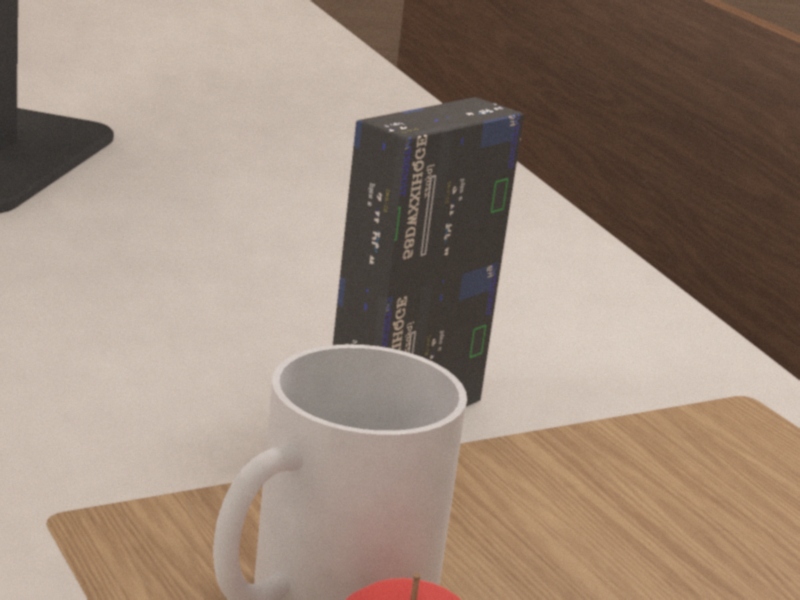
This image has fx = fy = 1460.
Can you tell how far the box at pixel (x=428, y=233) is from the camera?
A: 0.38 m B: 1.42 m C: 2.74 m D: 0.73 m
D
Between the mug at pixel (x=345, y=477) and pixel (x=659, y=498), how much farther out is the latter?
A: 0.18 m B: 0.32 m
A
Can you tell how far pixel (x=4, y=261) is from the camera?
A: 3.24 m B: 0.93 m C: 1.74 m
B
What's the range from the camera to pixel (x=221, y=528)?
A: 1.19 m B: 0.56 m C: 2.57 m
B
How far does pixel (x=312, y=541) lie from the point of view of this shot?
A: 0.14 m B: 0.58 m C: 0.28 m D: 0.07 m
B
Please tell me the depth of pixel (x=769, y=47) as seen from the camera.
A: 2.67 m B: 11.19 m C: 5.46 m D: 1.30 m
D
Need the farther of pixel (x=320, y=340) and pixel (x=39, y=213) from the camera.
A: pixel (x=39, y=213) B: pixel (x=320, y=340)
A
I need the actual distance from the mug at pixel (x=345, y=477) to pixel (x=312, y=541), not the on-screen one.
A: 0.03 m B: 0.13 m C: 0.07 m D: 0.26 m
A
